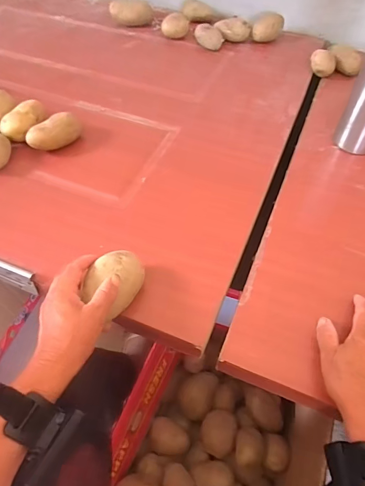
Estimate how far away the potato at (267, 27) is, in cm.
79.3
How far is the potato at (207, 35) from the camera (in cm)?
78.9
